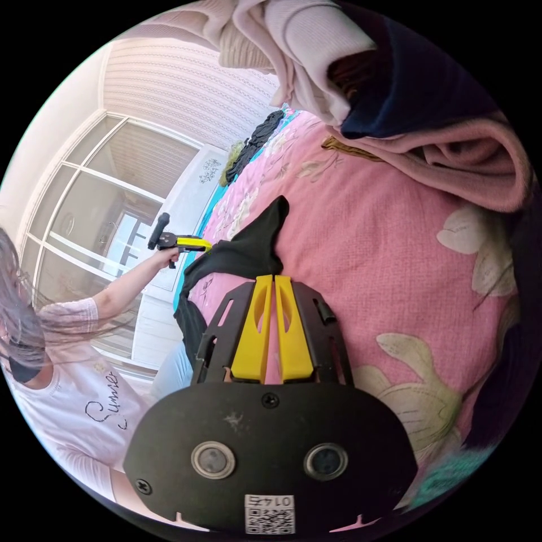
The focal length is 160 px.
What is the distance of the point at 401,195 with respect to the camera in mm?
85

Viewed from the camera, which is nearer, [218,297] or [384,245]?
[384,245]

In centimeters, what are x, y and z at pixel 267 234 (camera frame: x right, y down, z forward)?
(-0.4, -5.8, 21.7)

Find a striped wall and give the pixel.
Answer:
(186,84)

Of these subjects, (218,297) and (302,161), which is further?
(218,297)

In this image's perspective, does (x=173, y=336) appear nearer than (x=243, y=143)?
No

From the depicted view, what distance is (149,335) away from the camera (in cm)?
140.0

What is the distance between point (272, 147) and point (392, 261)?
0.52m

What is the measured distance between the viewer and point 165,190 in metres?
1.57

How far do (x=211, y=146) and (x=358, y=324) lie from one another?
8.406ft

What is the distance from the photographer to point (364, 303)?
0.09 meters

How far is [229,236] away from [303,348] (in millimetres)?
458

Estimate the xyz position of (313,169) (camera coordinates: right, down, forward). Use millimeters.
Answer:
(62, -159, 200)

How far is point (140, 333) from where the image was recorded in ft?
4.41

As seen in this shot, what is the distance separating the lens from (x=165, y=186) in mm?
1562

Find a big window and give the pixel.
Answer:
(108, 186)

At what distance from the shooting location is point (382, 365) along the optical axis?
0.07 m

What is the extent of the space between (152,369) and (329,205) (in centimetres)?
224.7

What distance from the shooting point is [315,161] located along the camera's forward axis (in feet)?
0.66
